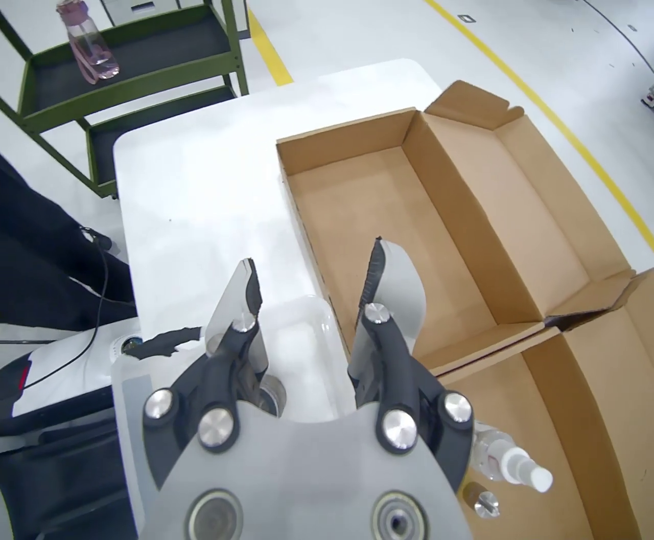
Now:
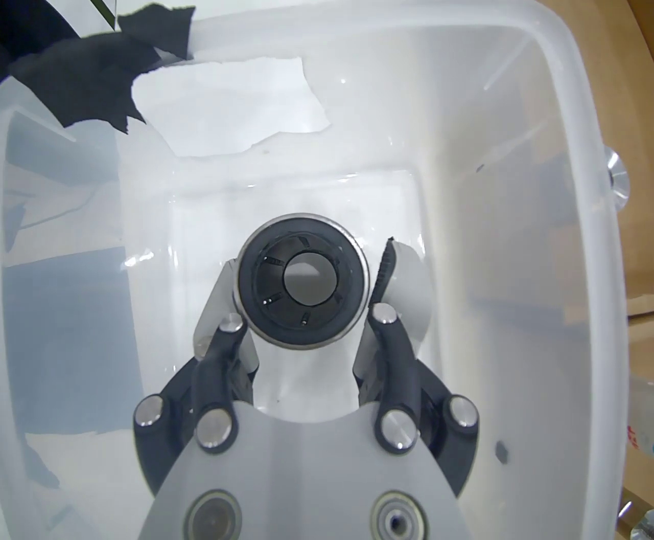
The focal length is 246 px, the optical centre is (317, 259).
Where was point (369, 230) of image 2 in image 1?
[292, 356]
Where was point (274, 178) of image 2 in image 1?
hidden
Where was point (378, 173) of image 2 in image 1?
[291, 324]
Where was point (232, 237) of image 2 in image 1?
hidden
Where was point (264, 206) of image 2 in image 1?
hidden
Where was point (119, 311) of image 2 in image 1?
hidden
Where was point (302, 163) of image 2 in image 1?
hidden
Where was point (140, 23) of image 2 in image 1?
[181, 331]
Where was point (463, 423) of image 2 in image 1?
on the gripper
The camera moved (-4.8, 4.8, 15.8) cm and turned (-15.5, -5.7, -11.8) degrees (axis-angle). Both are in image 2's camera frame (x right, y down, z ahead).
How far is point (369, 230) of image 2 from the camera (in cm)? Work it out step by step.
In image 1: (292, 356)
Lens distortion: small
Without the rotation = (292, 356) rotated by (15.5, 5.7, 11.8) degrees = (306, 281)
Shift in x = 306 - 369 = -63 px
Pixels from centre = 306 - 317 = -11 px
Depth = (focal length * move right - pixels from centre * move ahead) / shift = (246 * (-4.8) - (-11) * 15.8) / (-63) = (-1180.8 - (-173.8)) / (-63) = -1007 / (-63) = 16.0 cm
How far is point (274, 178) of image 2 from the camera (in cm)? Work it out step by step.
In image 1: hidden, so can't triangulate
Estimated depth ~ 16.1 cm
